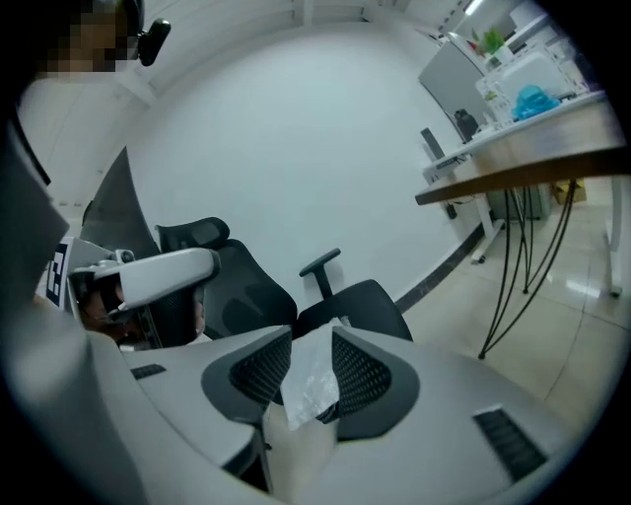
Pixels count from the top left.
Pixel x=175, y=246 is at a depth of 48.7 centimetres.
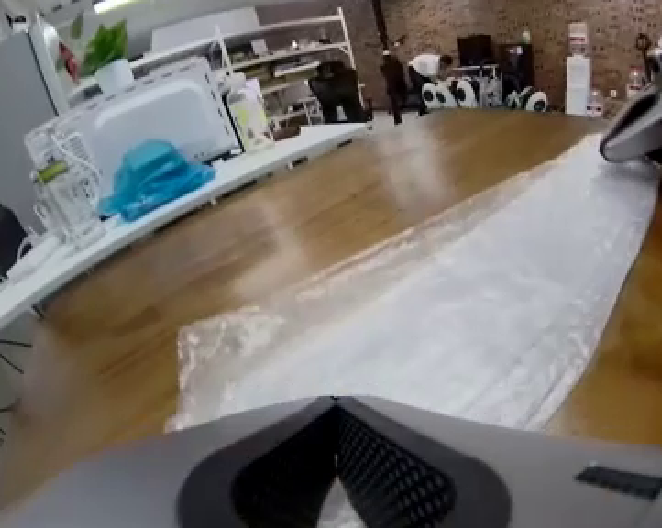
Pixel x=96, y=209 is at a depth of 41.7 centimetres.
